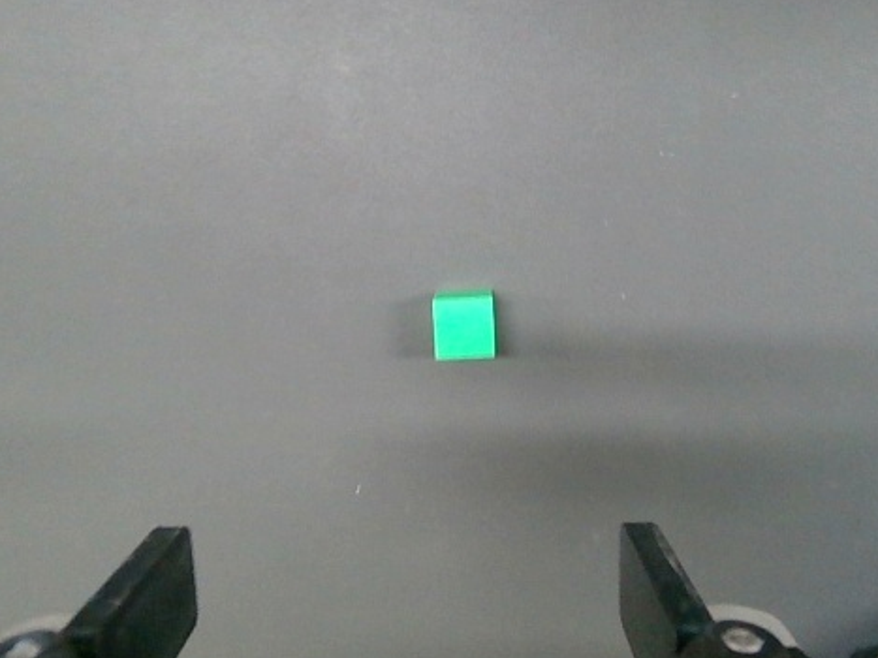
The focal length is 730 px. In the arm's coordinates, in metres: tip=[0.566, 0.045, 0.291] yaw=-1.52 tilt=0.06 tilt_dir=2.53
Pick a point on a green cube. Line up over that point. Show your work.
Green cube: pixel (463, 316)
Going straight down, the gripper lands at: (453, 343)
Gap right in the picture ≈ 0.006 m
Gap up in the picture ≈ 0.016 m
Picture right, in the arm's axes = (cos(yaw), sin(yaw)) = (cos(-1.52), sin(-1.52)) = (0.051, -0.999)
Picture up, in the arm's axes = (-sin(yaw), cos(yaw)) = (0.999, 0.051)
Move = gap right × picture right + gap up × picture up = 0.006 × (0.051, -0.999) + 0.016 × (0.999, 0.051) = (0.016, -0.005) m
Goal = tip + move = (0.566, 0.045) + (0.016, -0.005) = (0.582, 0.040) m
Distance to move = √(0.016² + (-0.005)²) = 0.017 m
Lined up already (within 0.02 m)? 0.017 < 0.02, so yes
